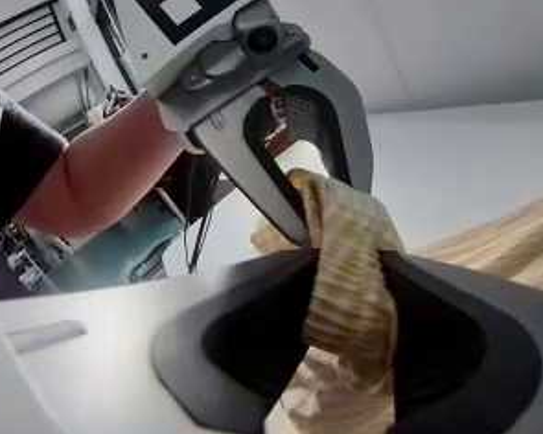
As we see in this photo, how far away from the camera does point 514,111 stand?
32.7cm

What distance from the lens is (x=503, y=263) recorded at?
0.636 feet

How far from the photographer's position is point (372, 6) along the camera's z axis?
460 mm

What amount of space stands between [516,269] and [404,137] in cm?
38.2

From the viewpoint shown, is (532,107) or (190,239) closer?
(532,107)

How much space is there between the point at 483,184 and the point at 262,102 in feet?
0.992

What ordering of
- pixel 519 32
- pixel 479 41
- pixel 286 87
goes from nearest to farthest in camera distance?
pixel 286 87, pixel 519 32, pixel 479 41

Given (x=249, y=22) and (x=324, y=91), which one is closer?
(x=249, y=22)

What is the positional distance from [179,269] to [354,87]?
52.1cm

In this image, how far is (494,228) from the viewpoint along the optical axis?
0.719ft

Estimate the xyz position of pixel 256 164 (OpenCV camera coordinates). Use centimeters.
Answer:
(-0.8, -2.8, 15.2)

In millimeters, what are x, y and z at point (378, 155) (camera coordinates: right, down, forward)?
(203, -112, 502)

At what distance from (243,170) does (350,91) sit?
7.9cm

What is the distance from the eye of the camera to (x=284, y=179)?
5.93 inches

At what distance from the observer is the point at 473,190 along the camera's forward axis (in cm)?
29.2

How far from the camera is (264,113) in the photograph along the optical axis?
165mm

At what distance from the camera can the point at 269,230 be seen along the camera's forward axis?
0.157 meters

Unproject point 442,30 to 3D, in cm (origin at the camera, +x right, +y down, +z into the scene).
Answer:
(32.8, -35.6, 38.8)

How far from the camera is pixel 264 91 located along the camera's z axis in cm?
15.5

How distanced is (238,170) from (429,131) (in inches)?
17.67

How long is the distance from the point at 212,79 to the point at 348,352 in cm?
14.7

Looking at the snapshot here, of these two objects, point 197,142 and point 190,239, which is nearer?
point 197,142

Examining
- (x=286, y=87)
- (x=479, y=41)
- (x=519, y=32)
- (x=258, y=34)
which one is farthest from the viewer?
(x=479, y=41)
